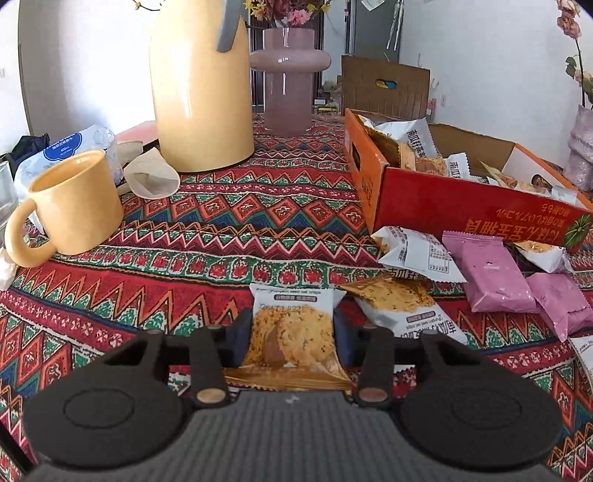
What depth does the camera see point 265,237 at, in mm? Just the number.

234

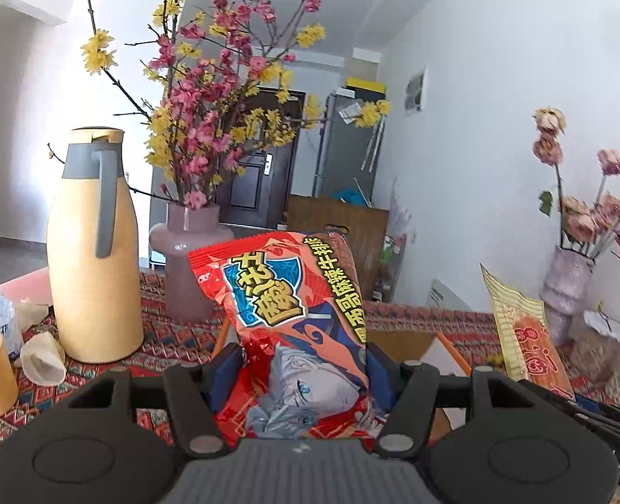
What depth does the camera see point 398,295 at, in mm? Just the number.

2113

